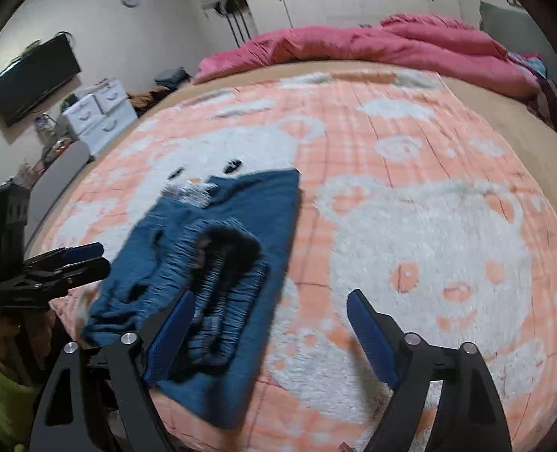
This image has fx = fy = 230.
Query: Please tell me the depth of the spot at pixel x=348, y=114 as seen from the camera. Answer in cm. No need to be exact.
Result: approximately 34 cm
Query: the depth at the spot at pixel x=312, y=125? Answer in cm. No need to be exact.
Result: approximately 33 cm
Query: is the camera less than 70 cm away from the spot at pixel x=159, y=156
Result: yes
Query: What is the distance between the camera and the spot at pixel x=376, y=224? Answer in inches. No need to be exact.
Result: approximately 7 in
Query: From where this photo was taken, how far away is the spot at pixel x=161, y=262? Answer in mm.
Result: approximately 153 mm
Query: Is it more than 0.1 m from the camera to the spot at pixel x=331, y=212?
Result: yes
